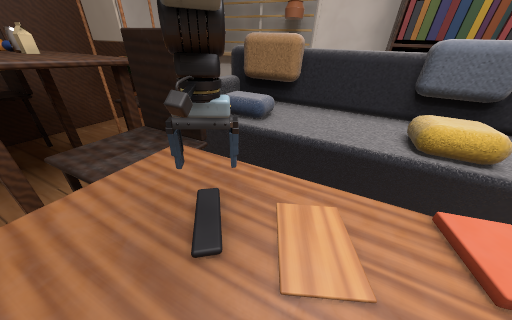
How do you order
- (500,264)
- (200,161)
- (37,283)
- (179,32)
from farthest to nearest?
(200,161)
(500,264)
(37,283)
(179,32)

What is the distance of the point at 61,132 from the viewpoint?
200.9 centimetres

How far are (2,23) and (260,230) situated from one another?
2.611m

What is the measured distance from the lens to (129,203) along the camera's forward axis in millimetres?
489

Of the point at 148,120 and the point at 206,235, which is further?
the point at 148,120

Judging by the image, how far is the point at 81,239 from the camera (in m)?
0.394

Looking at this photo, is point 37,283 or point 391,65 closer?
point 37,283

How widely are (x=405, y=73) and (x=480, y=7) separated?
847 mm

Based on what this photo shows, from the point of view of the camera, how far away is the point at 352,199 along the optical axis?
1.776ft

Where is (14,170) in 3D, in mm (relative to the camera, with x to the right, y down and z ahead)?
(-984, 43, 779)

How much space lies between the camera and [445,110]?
1.422 meters

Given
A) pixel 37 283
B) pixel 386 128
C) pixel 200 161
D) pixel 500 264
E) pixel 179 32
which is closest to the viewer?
pixel 179 32

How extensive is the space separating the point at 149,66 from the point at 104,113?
2017mm

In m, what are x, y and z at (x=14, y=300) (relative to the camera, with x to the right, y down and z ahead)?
(-0.376, 0.218, 0.297)

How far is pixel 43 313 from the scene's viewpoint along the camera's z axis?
28.5cm

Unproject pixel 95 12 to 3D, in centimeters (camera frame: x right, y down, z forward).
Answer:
(-125.0, -114.9, 148.9)

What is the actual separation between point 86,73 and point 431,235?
9.799 ft

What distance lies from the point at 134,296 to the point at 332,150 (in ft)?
3.588

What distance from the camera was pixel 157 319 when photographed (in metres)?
0.285

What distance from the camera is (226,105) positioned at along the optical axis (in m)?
0.310

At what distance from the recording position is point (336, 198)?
0.542 metres

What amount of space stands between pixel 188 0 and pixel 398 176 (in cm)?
121.9
